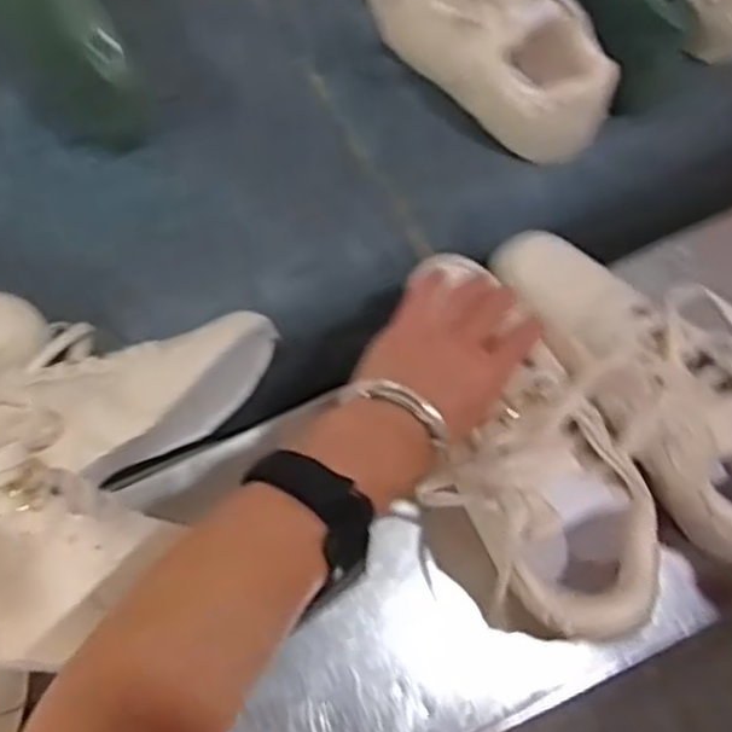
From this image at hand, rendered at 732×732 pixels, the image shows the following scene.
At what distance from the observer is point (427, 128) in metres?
0.71

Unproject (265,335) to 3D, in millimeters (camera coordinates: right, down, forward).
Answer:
(-78, -23, 591)

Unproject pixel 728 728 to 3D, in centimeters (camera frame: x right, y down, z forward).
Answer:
(54.7, 56.1, 135.1)

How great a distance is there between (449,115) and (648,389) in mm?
320

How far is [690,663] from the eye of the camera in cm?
137.0

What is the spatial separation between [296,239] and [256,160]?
0.273 ft

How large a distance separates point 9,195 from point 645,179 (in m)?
0.57

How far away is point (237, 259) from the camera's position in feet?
2.10

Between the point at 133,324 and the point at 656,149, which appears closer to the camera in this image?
the point at 133,324

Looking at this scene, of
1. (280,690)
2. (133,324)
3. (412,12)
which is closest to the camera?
(280,690)

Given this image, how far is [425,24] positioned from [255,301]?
28.2 cm

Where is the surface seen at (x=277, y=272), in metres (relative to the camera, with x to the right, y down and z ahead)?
(-0.074, -0.075, 0.639)

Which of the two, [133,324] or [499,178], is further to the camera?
[499,178]

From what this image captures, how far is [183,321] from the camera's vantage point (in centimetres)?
62.5

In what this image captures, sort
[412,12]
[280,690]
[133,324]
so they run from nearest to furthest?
[280,690], [133,324], [412,12]

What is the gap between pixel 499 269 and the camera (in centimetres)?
61.1

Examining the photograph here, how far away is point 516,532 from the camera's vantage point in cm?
47.9

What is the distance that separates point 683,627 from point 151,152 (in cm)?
53.0

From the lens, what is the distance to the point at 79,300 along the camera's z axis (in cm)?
61.8

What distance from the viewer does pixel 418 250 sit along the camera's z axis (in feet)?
2.25

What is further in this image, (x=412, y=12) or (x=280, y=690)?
(x=412, y=12)

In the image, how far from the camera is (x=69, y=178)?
0.65m

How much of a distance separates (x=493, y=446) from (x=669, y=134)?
407 mm
